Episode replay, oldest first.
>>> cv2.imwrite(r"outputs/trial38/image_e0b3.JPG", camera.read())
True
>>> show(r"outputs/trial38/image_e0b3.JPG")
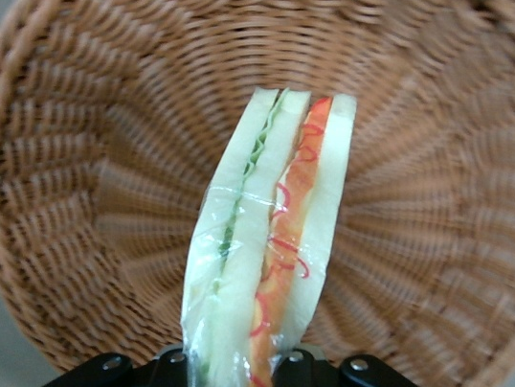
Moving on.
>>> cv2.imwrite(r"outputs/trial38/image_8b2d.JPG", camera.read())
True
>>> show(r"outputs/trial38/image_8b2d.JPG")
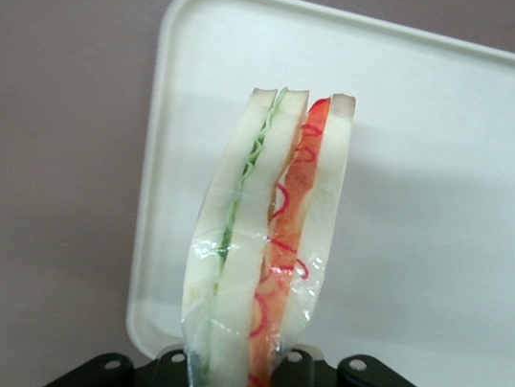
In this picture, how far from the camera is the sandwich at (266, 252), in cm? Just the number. 11.4
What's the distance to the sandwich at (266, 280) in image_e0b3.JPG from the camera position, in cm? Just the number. 12.6
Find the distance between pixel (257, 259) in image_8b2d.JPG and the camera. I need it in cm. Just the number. 11.3
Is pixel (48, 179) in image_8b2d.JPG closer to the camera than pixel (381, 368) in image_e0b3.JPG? No
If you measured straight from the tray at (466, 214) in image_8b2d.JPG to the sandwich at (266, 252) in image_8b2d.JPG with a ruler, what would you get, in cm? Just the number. 19.4
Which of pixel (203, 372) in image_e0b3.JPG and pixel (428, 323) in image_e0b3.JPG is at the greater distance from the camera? pixel (428, 323) in image_e0b3.JPG
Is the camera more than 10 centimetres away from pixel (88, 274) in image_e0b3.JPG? Yes
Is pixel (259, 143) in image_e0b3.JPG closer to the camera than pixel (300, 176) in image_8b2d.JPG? No
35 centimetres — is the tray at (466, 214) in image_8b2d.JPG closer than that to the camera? Yes
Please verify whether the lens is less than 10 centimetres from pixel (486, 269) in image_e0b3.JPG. No
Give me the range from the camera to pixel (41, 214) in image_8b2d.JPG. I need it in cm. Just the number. 27.9
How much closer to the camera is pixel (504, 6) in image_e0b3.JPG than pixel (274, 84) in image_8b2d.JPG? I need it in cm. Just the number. 9.2
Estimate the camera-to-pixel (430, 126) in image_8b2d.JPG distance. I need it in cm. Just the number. 23.4
